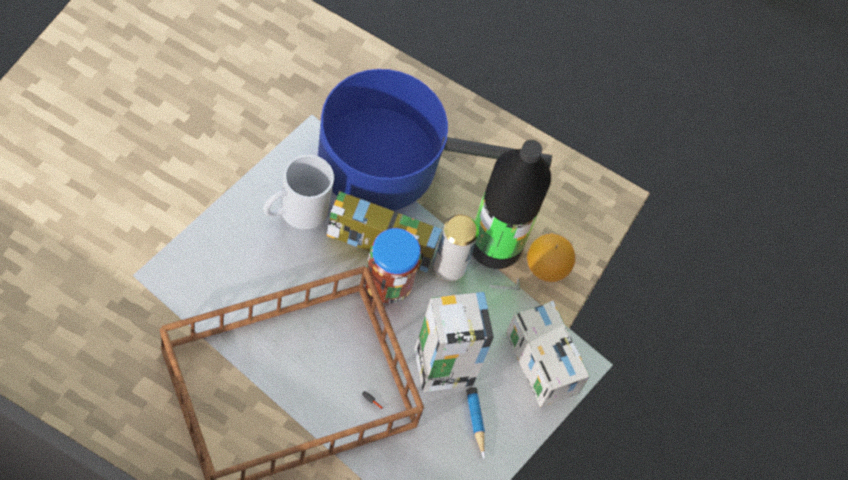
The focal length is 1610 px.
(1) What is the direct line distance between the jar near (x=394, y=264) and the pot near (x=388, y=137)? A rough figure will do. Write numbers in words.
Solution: one foot
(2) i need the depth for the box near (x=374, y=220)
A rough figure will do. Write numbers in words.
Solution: eight feet
